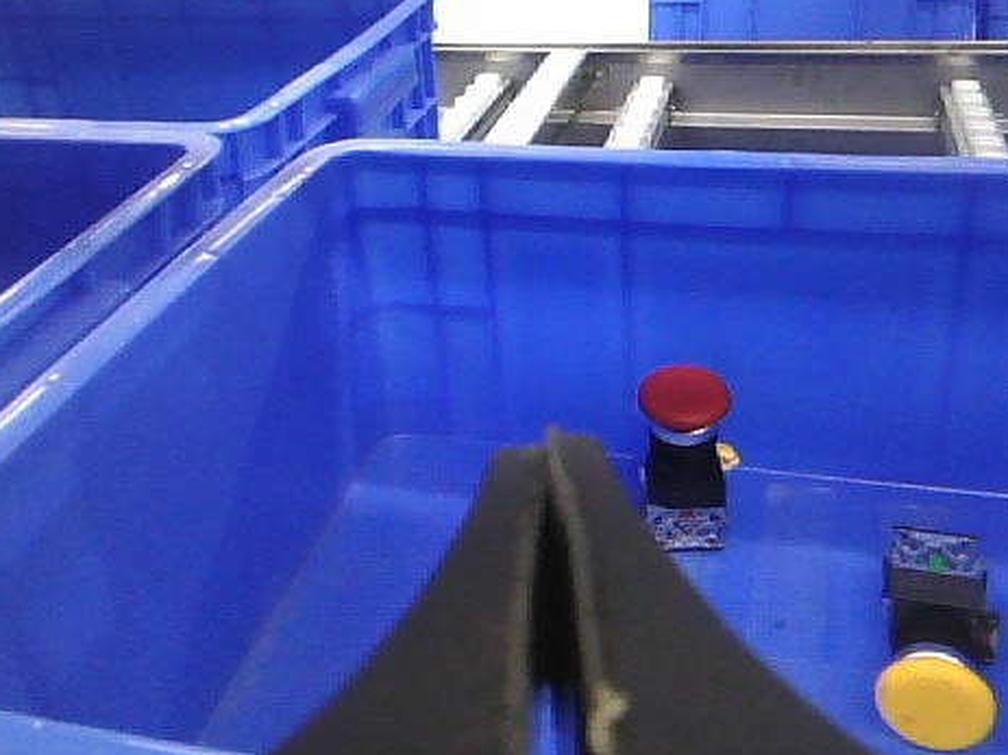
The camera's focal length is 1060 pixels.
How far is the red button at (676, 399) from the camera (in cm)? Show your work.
True size: about 3.6 cm
Edges: (638, 399), (730, 399)
Size in the image = 730 - 638 = 92 px
Depth = focal length * true size / size in the image = 1060 * 3.6 / 92 = 41.5 cm
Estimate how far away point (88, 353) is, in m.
0.33
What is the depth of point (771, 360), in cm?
46.1
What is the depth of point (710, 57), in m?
1.05
